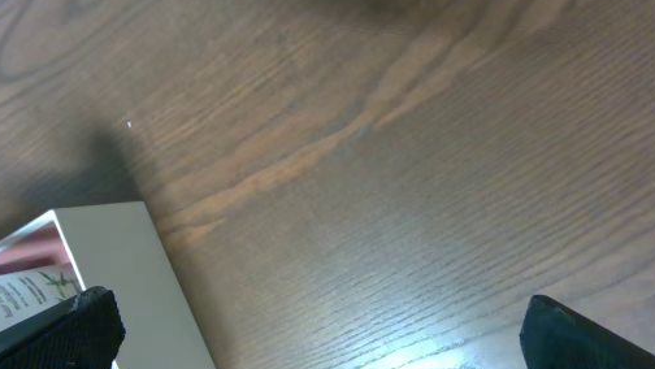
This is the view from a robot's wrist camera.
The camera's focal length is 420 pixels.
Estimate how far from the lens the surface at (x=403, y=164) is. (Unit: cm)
about 30.5 cm
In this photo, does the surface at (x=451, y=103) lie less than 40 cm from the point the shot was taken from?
yes
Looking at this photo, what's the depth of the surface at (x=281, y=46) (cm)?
about 32.5 cm
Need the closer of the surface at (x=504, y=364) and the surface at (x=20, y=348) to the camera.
the surface at (x=20, y=348)
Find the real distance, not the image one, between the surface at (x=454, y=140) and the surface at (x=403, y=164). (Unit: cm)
about 3.8 cm
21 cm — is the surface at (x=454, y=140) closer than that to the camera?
no
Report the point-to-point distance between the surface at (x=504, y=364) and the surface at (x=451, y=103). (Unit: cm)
about 18.2 cm
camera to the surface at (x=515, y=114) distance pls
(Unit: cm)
about 28.5 cm
